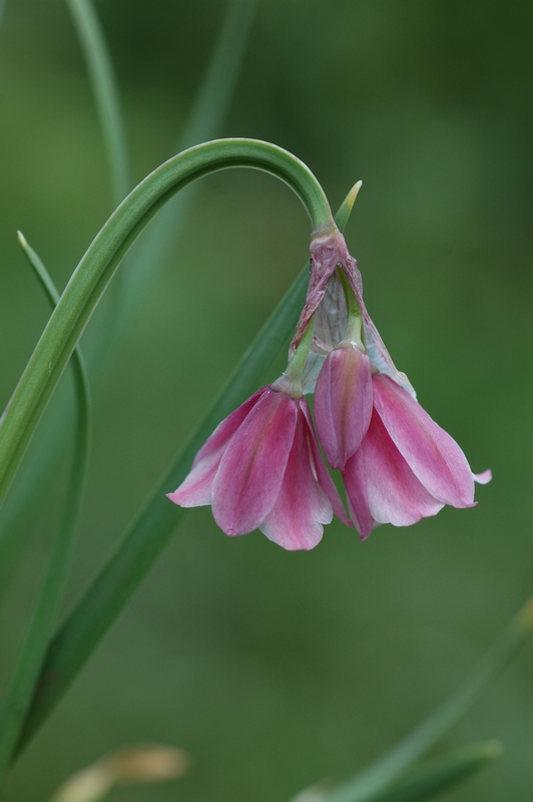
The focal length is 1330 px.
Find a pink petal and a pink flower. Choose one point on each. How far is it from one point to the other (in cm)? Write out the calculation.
Pink petal: at (254, 464), depth ≈ 13.1 cm
Pink flower: at (264, 473), depth ≈ 13.1 cm
Gap across the image ≈ 0.1 cm
Depth gap = 13.1 - 13.1 = 0.0 cm
Total distance = sqrt(gap across the image^2 + depth gap^2) = sqrt(0.1^2 + 0.0^2) = 0.1 cm
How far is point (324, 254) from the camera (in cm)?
13.1
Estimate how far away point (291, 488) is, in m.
0.13
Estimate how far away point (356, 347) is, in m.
0.13
